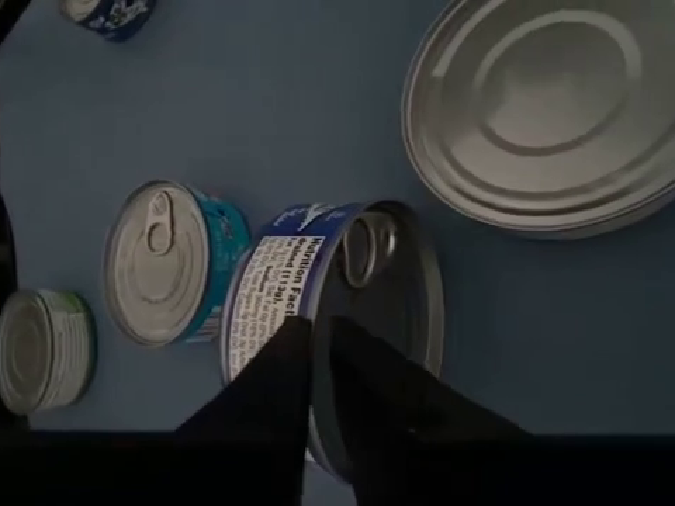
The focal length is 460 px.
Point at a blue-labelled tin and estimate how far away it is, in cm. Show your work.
Position in the image: (179, 238)
Opposite edges: (145, 343), (195, 189)
Span in the image = sqrt((195 - 145)^2 + (343 - 189)^2) = 162 px
Actual span: about 8.2 cm
Distance = focal length * actual span / span in the image = 460 * 8.2 / 162 = 23.3 cm
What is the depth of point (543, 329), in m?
0.15
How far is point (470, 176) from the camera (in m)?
0.14
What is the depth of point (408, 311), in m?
0.15
